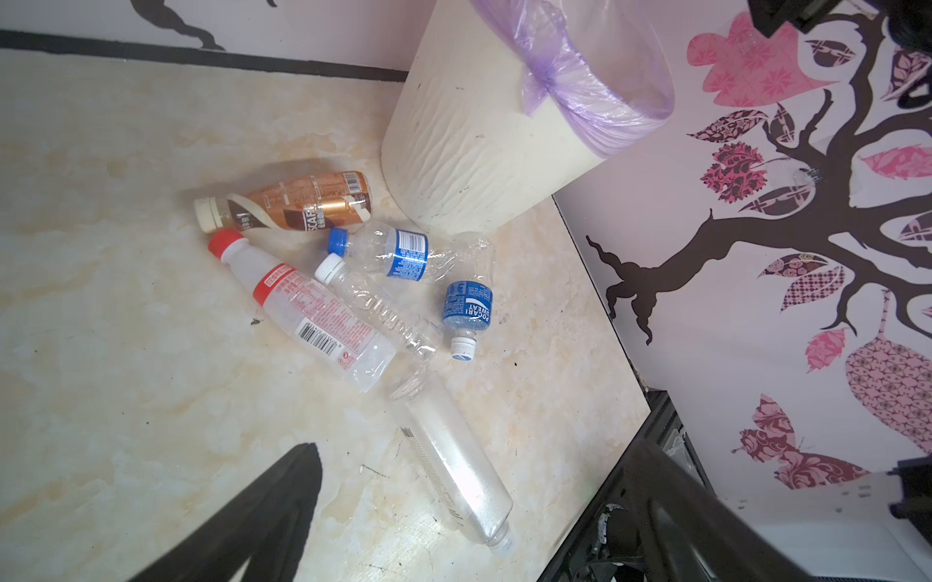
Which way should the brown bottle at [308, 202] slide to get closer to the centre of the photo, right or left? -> Right.
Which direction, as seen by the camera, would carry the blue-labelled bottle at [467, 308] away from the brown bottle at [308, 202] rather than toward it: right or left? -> Right.
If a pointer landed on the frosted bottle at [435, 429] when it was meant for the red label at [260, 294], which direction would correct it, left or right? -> Left.
